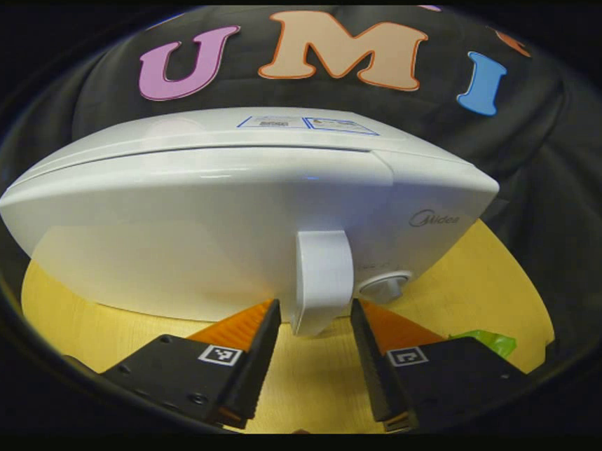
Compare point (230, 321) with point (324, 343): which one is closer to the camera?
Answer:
Point (230, 321)
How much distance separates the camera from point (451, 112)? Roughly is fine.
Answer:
0.38 meters
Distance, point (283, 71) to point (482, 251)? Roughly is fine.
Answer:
0.62 meters
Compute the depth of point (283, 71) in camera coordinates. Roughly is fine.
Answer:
0.38 meters
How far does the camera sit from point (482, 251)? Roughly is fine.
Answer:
0.36 meters
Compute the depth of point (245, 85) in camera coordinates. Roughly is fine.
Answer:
0.40 meters
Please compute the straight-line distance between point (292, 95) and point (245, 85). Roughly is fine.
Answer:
0.11 meters
